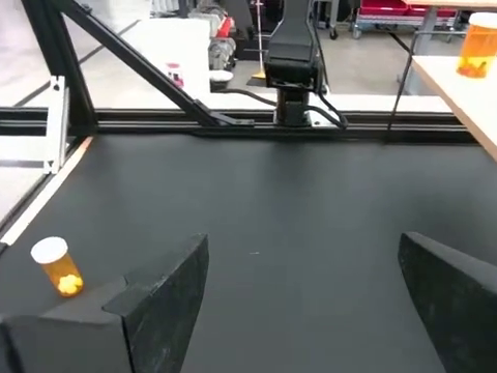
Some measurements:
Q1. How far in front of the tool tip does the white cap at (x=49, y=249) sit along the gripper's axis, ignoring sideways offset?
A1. That'd be 17.1 centimeters.

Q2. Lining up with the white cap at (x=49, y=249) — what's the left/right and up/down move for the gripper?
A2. 21.6 centimeters left and 10.5 centimeters down in the end effector's frame.

